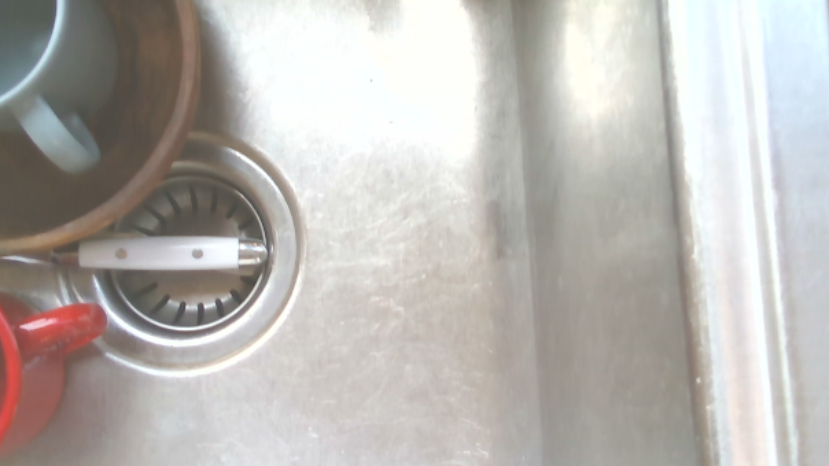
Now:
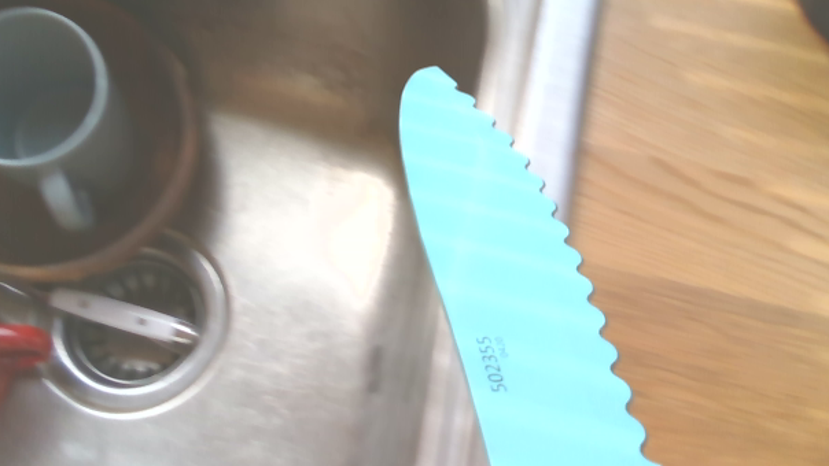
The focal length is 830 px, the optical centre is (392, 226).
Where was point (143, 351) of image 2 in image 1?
[205, 283]
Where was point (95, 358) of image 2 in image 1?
[152, 308]
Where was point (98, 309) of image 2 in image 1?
[139, 254]
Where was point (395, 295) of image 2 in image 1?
[493, 135]
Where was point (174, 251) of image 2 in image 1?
[205, 156]
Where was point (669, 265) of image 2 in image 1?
out of view
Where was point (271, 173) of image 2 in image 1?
[290, 24]
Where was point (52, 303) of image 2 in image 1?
[83, 263]
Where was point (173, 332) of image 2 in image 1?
[237, 254]
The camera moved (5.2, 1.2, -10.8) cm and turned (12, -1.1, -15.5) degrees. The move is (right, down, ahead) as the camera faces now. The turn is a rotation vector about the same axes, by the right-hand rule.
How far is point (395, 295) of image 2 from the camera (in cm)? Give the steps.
Match in image 1: (493, 135)
Lens distortion: small
Without the rotation = (493, 135) rotated by (-12, 1.1, 15.5) degrees = (507, 340)
Shift in x = 507 - 395 = 112 px
Pixels from centre = 507 - 392 = 115 px
Depth = (focal length * move right - pixels from centre * move ahead) / shift = (830 * 5.2 - 115 * (-10.8)) / 112 = (4316 - (-1242)) / 112 = 5558 / 112 = 49.6 cm
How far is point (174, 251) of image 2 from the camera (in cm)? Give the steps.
Match in image 1: (205, 156)
Lens distortion: small
Without the rotation = (205, 156) rotated by (-12, 1.1, 15.5) degrees = (224, 283)
Shift in x = 224 - 174 = 50 px
Pixels from centre = 224 - 392 = -168 px
Depth = (focal length * move right - pixels from centre * move ahead) / shift = (830 * 5.2 - (-168) * (-10.8)) / 50 = (4316 - 1814.4) / 50 = 2501.6 / 50 = 50.0 cm
